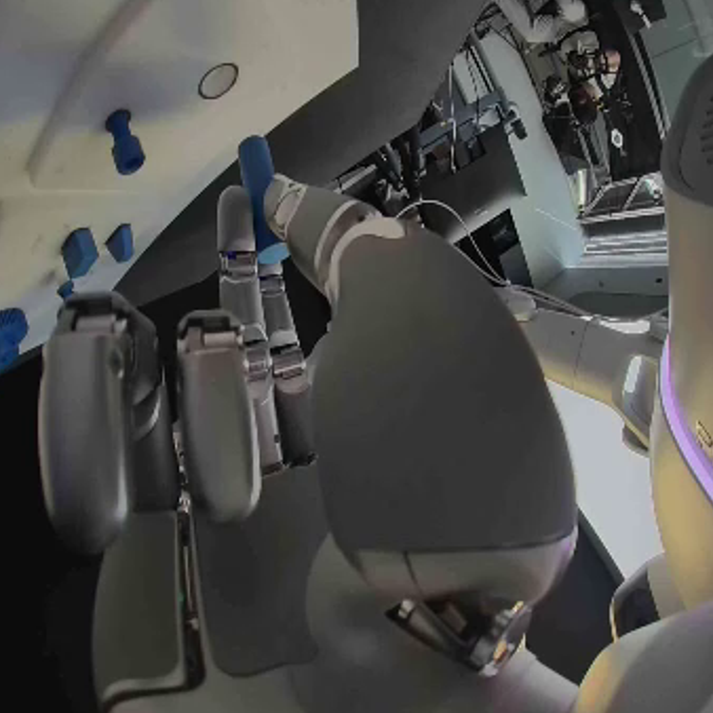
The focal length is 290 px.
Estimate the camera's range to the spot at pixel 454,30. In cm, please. 19.5 centimetres
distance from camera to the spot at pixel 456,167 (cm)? 120.2 centimetres
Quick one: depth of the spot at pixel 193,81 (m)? 0.086 metres
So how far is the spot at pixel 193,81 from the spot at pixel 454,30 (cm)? 26.4 centimetres
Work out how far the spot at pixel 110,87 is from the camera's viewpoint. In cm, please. 5.7 centimetres
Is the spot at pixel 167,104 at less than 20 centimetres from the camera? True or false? true
